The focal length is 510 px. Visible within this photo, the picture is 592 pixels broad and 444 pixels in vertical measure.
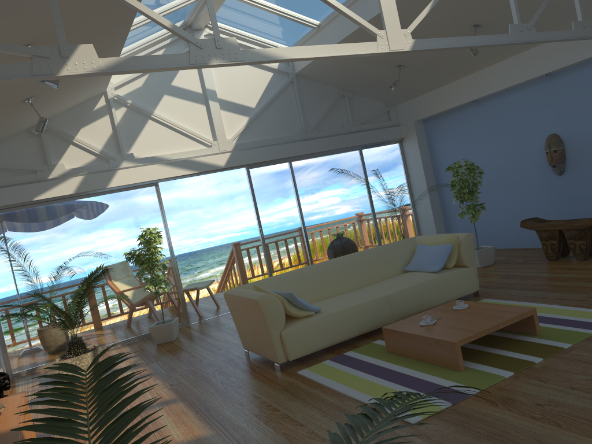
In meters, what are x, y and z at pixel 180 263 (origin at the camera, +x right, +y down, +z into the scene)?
(-3.06, 1.11, 13.52)

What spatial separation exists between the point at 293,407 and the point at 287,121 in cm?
524

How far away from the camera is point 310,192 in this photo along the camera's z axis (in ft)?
25.9

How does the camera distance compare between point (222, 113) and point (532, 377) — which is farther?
point (222, 113)

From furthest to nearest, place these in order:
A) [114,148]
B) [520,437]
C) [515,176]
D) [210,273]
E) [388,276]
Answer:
[210,273], [515,176], [114,148], [388,276], [520,437]

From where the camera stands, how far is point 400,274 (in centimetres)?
546

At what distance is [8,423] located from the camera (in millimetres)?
2831

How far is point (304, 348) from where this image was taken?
4.19 m

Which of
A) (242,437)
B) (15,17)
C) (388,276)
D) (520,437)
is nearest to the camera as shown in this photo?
(520,437)

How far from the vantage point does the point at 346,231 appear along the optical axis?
814cm

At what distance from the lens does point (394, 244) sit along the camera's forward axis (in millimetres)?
5633

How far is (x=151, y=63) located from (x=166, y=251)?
14.0 ft

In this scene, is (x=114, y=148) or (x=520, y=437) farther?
(x=114, y=148)

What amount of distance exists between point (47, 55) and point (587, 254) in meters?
5.58

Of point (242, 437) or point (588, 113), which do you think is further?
point (588, 113)

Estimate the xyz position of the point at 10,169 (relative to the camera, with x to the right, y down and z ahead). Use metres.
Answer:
(-3.39, -0.63, 6.10)

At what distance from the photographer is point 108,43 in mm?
4870

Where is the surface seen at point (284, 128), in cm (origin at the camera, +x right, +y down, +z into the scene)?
(-17, -143, 780)

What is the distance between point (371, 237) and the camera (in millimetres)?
8344

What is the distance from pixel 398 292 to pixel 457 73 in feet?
13.0

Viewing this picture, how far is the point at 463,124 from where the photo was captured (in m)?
7.76

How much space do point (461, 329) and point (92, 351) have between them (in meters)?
3.81

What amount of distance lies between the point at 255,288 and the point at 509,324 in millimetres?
2118
